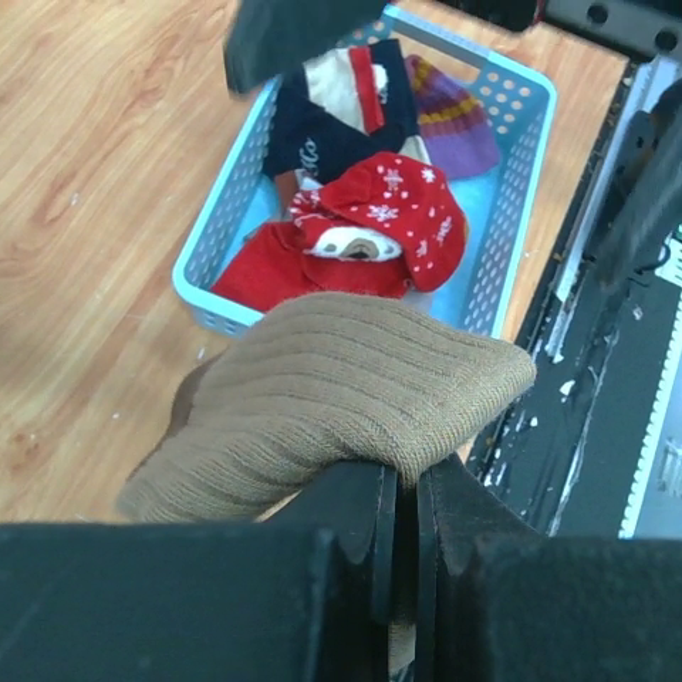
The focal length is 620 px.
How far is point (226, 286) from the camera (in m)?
0.417
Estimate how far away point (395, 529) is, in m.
0.089
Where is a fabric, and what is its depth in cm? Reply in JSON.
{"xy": [453, 121], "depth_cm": 52.6}
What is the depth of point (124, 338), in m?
0.432
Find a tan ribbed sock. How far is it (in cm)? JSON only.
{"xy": [350, 382], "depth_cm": 11.0}
